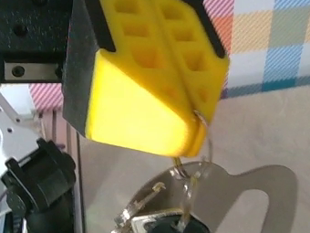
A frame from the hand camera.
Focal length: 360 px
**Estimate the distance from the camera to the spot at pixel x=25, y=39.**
153 millimeters

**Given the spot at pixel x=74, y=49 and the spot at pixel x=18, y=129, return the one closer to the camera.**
the spot at pixel x=74, y=49

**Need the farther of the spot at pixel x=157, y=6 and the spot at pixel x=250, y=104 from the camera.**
the spot at pixel x=250, y=104

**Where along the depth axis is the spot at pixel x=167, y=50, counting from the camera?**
122 millimeters

